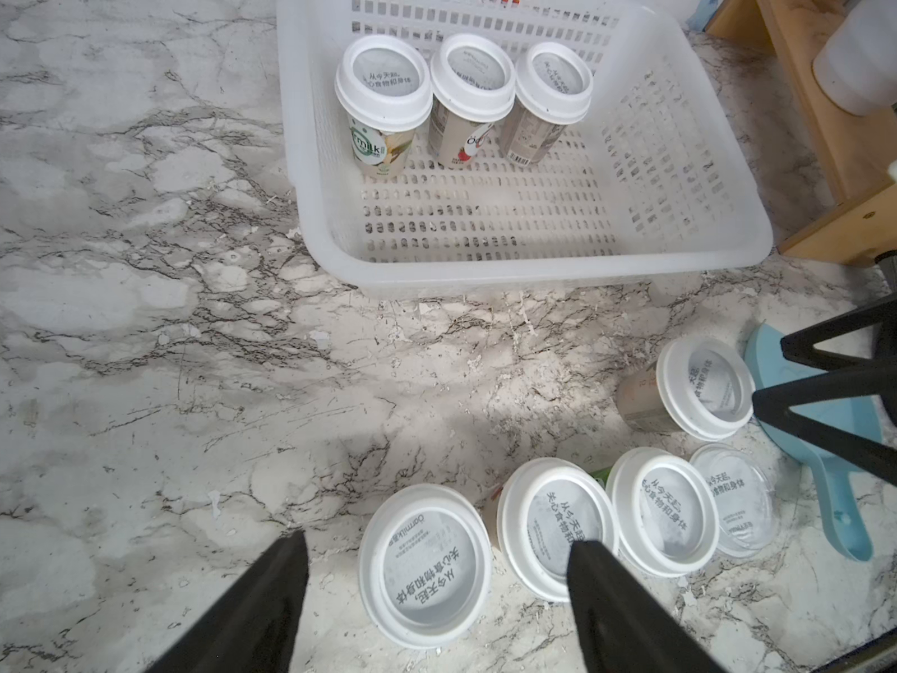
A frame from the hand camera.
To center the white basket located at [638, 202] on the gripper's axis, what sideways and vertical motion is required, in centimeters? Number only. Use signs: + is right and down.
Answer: (19.2, -3.9)
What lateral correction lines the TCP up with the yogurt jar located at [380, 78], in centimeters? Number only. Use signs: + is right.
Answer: -4.0
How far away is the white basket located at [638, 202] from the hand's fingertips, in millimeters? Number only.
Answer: 369
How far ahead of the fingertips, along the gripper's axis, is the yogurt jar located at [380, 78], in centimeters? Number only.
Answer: 26.7
